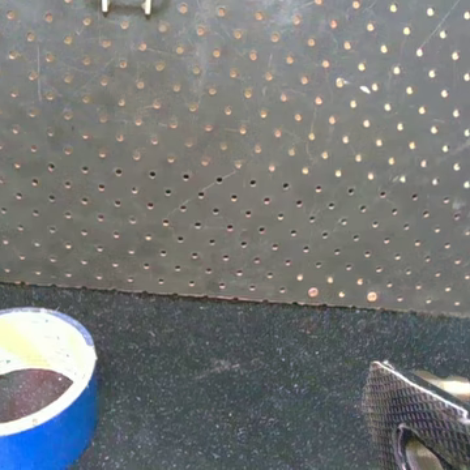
- In which lateral direction, left or right, does the tape roll at (28, 345) sit relative to the gripper?
= left
- Report the distance the tape roll at (28, 345) lies ahead of the fingertips along the gripper's heading. Report lengths in inches. Roughly is fine.
= 5
